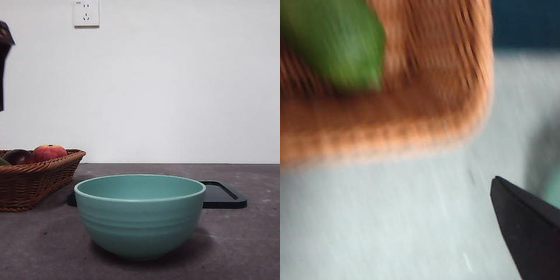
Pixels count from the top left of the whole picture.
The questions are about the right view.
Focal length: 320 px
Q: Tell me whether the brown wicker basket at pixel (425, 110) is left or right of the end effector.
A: right
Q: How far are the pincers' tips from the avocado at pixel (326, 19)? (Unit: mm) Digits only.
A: 98
